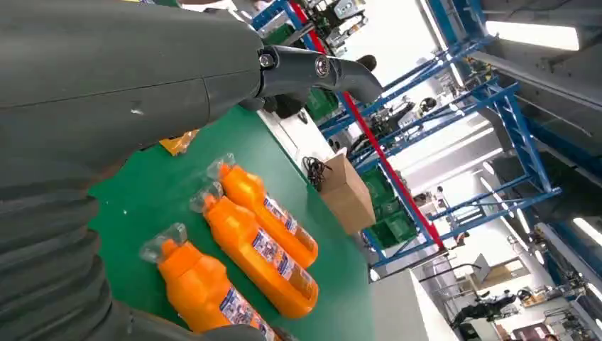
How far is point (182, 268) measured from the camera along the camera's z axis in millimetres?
357

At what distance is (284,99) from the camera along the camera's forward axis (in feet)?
3.33

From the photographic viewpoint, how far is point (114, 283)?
1.094 feet

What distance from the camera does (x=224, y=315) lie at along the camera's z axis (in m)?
0.36

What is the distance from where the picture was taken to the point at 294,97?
1010mm

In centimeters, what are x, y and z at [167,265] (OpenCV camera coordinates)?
(-16.4, 11.0, 35.6)

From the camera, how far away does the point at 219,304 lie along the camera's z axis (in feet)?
1.19

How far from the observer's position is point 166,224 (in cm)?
43.4

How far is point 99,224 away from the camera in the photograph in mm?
352

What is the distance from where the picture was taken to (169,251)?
361 mm

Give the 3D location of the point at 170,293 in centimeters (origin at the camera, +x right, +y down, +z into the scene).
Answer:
(-15.8, 14.1, 35.2)

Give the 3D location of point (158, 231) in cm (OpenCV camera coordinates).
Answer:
(-20.3, 8.2, 41.6)
